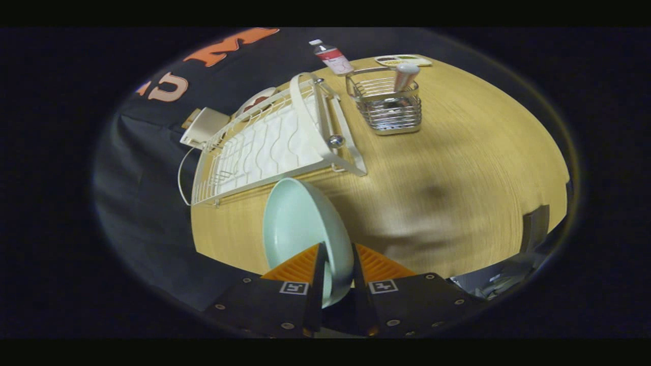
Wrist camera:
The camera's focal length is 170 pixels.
> Give an estimate of the distance between the surface at (381, 224) and the surface at (364, 228). (Unit: inches)
0.9
> Give an estimate of the distance between the surface at (276, 145) and the surface at (466, 197). (Unit: inches)
13.0
> Give an estimate of the distance between the surface at (210, 115) and the surface at (440, 164). (Unit: inches)
29.5
> At what distance from the camera does the surface at (210, 115) appear, in inches?
18.6
> What's the range from the camera to the surface at (365, 142), in inches?
8.8
> From where this photo was taken, how far away is the surface at (440, 164), in inches?
6.6
